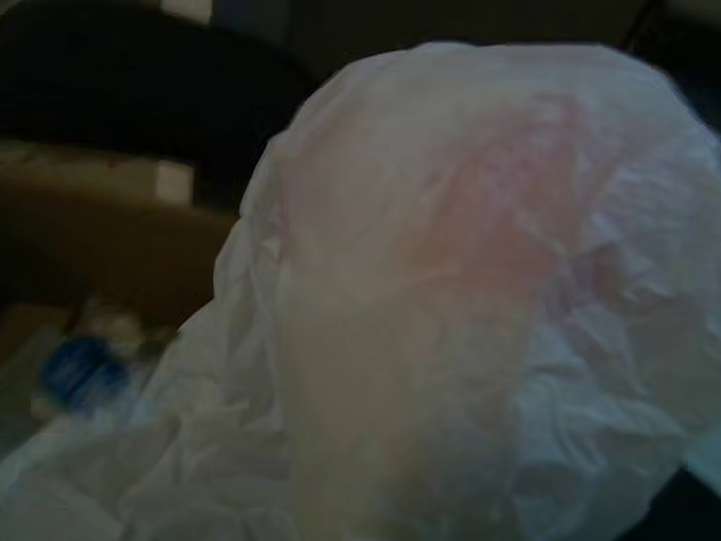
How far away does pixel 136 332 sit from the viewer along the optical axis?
49.0 cm

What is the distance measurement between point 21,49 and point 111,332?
31.0 centimetres

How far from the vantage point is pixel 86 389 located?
406 mm

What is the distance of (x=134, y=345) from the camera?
0.473 metres

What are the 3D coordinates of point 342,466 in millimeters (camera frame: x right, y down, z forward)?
(-4, 41, 98)

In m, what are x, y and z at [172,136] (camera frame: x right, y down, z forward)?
(-0.222, -0.159, 0.544)

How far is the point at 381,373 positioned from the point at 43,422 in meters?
0.433

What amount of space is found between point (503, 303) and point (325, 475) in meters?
0.054

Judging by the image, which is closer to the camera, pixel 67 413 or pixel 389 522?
pixel 389 522

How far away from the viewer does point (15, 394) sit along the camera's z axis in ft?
1.391

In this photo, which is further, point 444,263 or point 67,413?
point 67,413

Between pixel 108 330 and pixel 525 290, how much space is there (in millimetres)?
497

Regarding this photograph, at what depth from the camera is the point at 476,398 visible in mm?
87

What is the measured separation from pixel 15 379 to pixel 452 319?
493mm

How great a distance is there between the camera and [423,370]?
89mm

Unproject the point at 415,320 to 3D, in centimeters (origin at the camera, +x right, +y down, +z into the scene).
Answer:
(1.1, 1.0, 9.2)

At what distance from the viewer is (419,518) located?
0.297 ft

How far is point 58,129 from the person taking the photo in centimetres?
51.5

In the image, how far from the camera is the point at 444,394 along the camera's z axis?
87 millimetres

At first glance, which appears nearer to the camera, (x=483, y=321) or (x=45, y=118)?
(x=483, y=321)

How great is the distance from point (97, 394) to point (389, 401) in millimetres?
408
